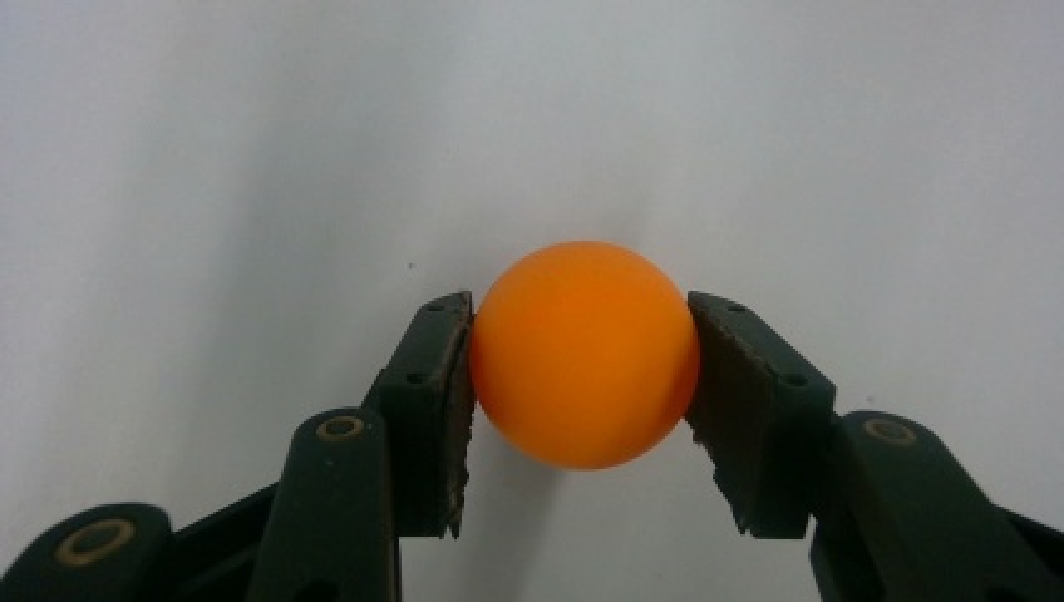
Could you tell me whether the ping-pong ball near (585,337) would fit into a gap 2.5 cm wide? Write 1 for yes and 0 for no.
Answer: 0
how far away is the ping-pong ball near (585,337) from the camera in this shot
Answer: Along the camera's viewing axis, the ping-pong ball near (585,337) is 3.0 in out.
